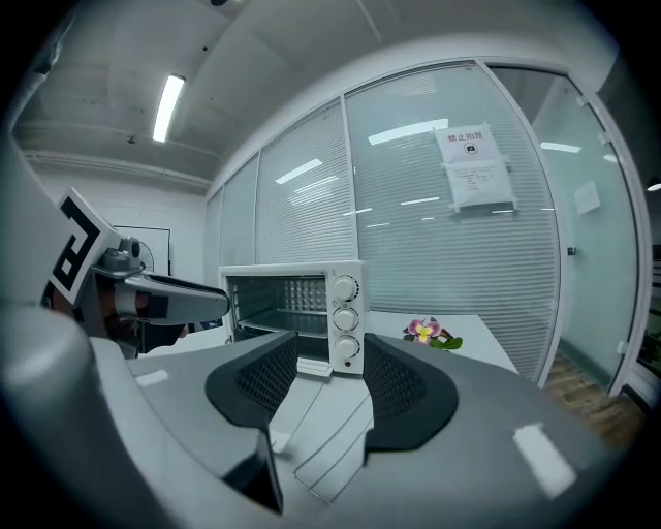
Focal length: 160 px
Q: Of the spot at (318, 188) and the spot at (377, 391), which has the smaller depth?
A: the spot at (377, 391)
Q: Of the spot at (258, 344) and the spot at (194, 257), which has the smaller depth?
A: the spot at (258, 344)
Q: Of the spot at (217, 222) and the spot at (382, 246), which has the smaller depth?
A: the spot at (382, 246)
Q: Checking: how far is the spot at (335, 376) from my camera right now in centimeters?
A: 31.3cm
